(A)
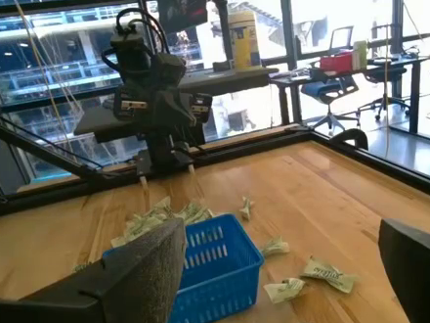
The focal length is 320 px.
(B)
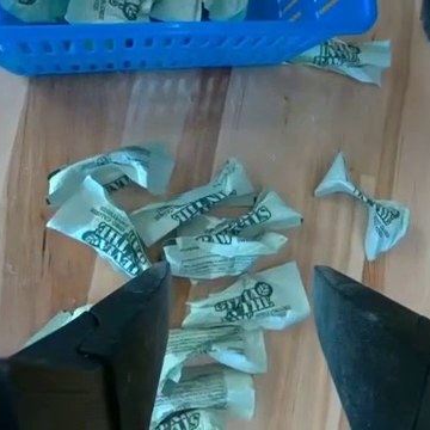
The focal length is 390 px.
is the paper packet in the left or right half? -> right
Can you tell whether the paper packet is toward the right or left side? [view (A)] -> right
